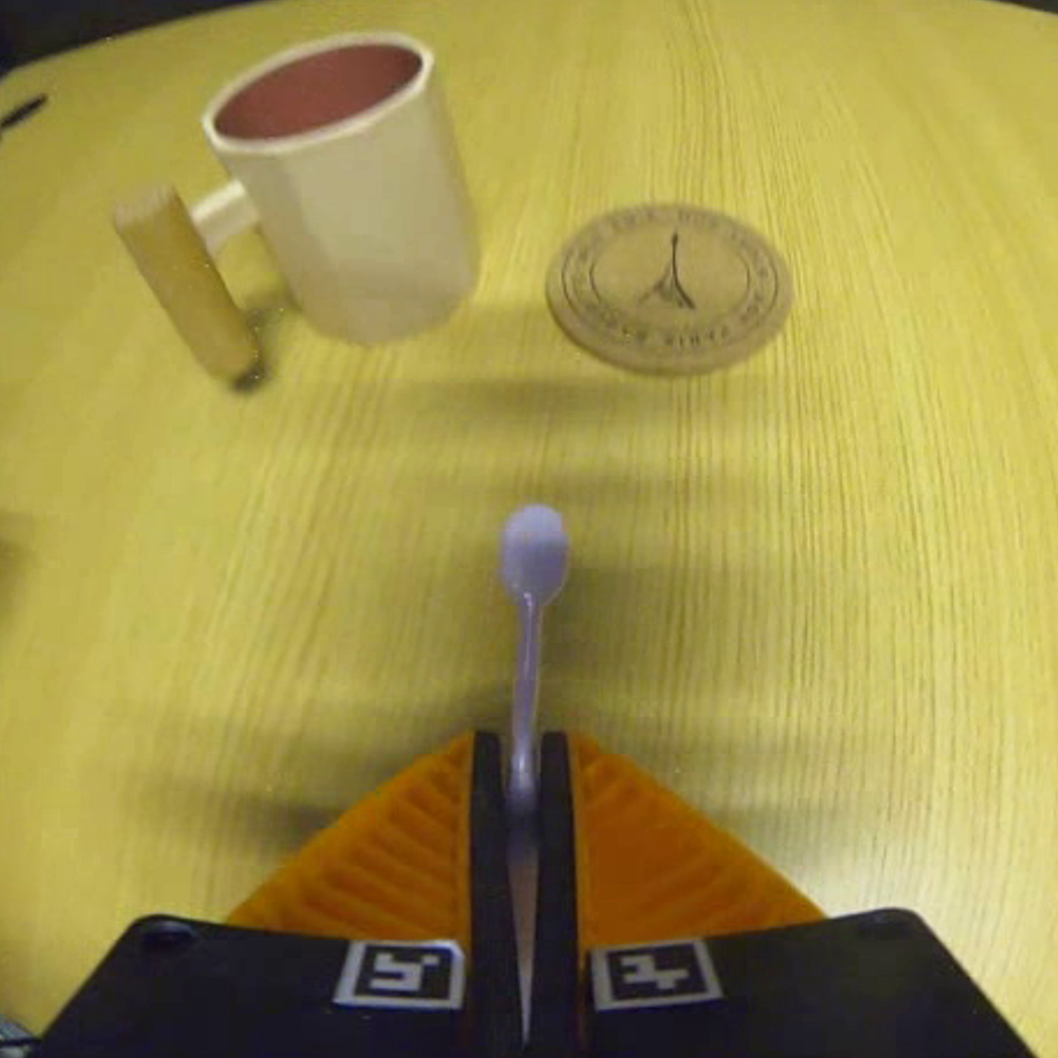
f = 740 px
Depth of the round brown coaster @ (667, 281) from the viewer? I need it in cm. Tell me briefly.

26.1 cm or so.

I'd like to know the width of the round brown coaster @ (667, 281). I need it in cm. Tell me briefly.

8.9 cm or so.

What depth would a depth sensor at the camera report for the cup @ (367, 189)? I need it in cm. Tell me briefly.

Roughly 20.7 cm.

